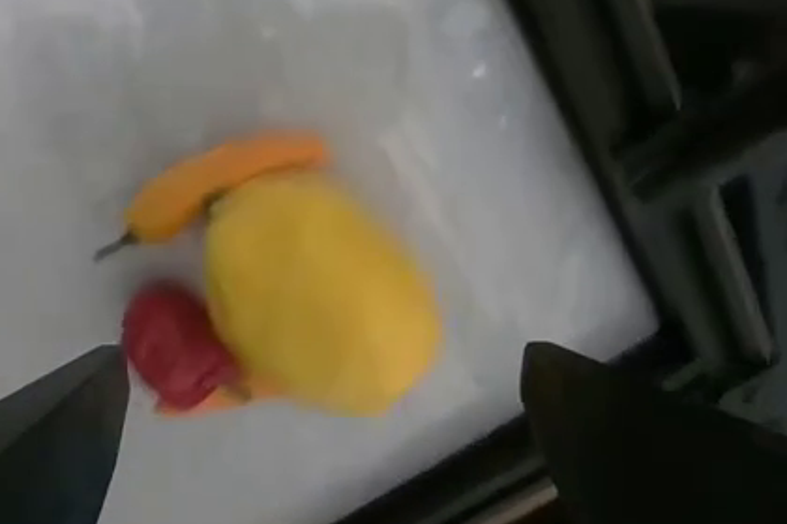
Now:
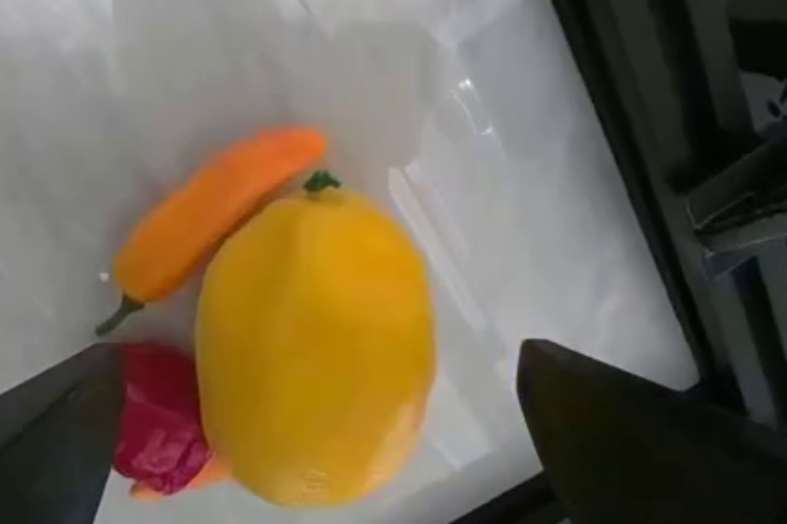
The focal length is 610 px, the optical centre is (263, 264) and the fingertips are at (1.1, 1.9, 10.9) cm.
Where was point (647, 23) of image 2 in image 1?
[581, 22]
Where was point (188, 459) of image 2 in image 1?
[204, 381]
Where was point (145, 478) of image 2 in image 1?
[167, 394]
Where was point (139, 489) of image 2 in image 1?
[163, 405]
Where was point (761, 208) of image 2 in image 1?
[676, 173]
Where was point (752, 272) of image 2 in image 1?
[686, 225]
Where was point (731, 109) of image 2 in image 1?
[658, 90]
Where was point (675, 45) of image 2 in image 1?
[606, 40]
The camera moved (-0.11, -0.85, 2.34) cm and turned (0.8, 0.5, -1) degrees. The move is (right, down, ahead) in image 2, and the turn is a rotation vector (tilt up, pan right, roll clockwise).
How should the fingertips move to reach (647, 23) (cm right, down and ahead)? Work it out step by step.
In image 1: (581, 22)
Lens distortion: small
Without the rotation = (581, 22) rotated by (-0.8, -0.5, 1) degrees = (577, 38)
Parallax in x = 577 - 647 = -70 px
Pixels from centre = 577 - 263 = 314 px
Depth = (focal length * move right - pixels from centre * move ahead) / parallax = (610 * (-0.11) - 314 * 2.34) / (-70) = (-67.1 - 734.76) / (-70) = -801.86 / (-70) = 11.5 cm
Right of the camera = (x - centre x) * depth / focal length = (647 - 263) * 11.5 / 610 = 7.2 cm
Down from the camera = (y - centre y) * depth / focal length = (23 - 264) * 11.5 / 610 = -4.5 cm
Offset = (right, down, depth) - fingertips = (7.2, -4.5, 11.5) - (1.1, 1.9, 10.9) = (6.1, -6.4, 0.6) cm
Would the fingertips close on that exact spot? no
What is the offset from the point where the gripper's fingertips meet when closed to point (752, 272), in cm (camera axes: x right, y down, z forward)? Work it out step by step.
In image 1: (686, 225)
Lens distortion: small
Without the rotation = (686, 225) rotated by (-0.8, -0.5, 1) degrees = (678, 241)
Parallax in x = 678 - 752 = -74 px
Pixels from centre = 678 - 263 = 415 px
Depth = (focal length * move right - pixels from centre * move ahead) / parallax = (610 * (-0.11) - 415 * 2.34) / (-74) = (-67.1 - 971.1) / (-74) = -1038.2 / (-74) = 14.0 cm
Right of the camera ~ 11.4 cm
Down from the camera ~ 0.2 cm
Offset = (right, down, depth) - fingertips = (11.4, 0.2, 14.0) - (1.1, 1.9, 10.9) = (10.3, -1.7, 3.1) cm
Would the fingertips close on that exact spot? no
